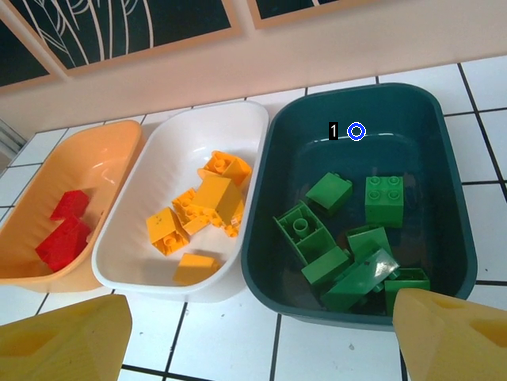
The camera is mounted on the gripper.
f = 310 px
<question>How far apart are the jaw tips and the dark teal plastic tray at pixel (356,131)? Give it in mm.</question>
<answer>320 millimetres</answer>
